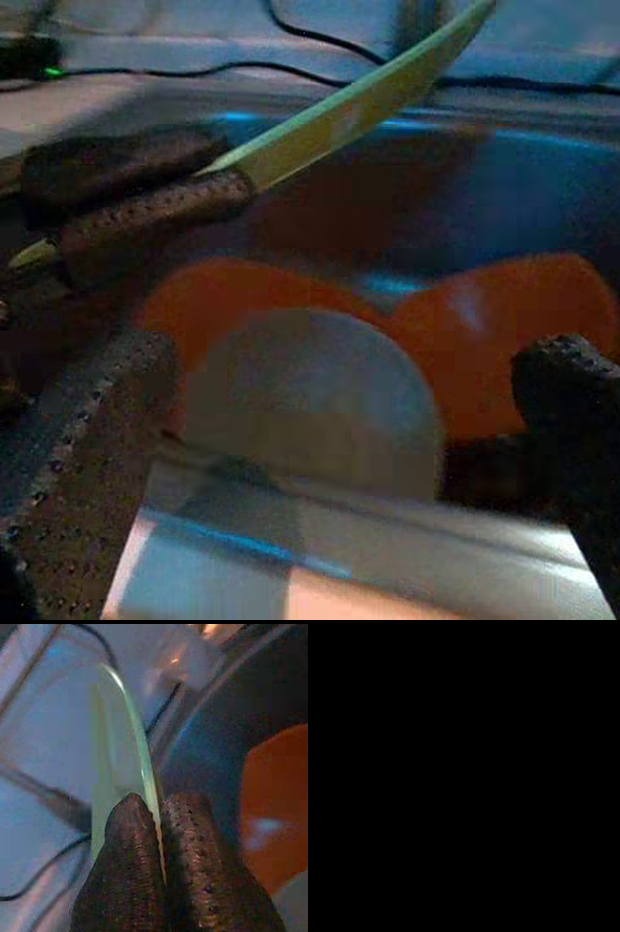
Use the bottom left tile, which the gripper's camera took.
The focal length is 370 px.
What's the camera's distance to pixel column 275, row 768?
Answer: approx. 0.405 m
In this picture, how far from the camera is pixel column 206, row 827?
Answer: approx. 0.076 m
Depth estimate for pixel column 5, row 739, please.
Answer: approx. 0.473 m
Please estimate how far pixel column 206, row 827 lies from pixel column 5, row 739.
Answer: approx. 0.451 m
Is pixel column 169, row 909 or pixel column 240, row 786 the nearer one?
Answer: pixel column 169, row 909
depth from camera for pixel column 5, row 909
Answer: approx. 0.463 m
